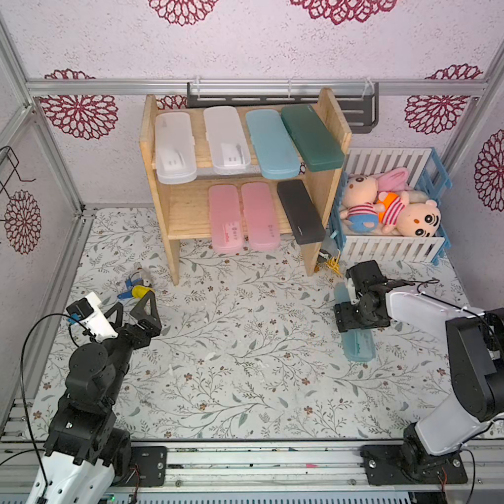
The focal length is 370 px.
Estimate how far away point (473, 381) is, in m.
0.479
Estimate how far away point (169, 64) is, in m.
0.921
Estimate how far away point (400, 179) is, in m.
1.135
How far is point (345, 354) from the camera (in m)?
0.906
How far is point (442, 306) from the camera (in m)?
0.570
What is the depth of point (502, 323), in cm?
49.3
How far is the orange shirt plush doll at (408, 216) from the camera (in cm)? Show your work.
Physical size ~ 12.6 cm
Edge pixels: (408, 194), (408, 237)
Size in pixels = 237 - 194 = 43 px
Depth = focal length * physical size / size in pixels = 370 * 12.6 / 43 = 108.4 cm
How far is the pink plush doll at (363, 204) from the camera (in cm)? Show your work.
Physical size ~ 16.9 cm
Edge pixels: (363, 175), (363, 232)
Size in pixels = 232 - 175 = 57 px
Depth = focal length * physical size / size in pixels = 370 * 16.9 / 57 = 109.7 cm
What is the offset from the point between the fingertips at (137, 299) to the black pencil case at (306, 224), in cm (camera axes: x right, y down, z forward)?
37.0, -15.8, 13.9
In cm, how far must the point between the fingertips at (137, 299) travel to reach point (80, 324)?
14.5
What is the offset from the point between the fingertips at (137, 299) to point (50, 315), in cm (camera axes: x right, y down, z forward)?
-8.0, -0.8, -19.5
